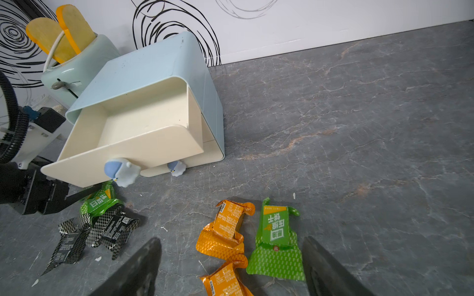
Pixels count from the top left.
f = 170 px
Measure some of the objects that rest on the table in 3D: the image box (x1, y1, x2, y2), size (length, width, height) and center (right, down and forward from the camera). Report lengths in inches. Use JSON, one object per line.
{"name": "orange snack packet", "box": [196, 200, 255, 260], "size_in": [2.8, 2.5, 0.7], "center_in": [-0.6, 4.1, 9.0]}

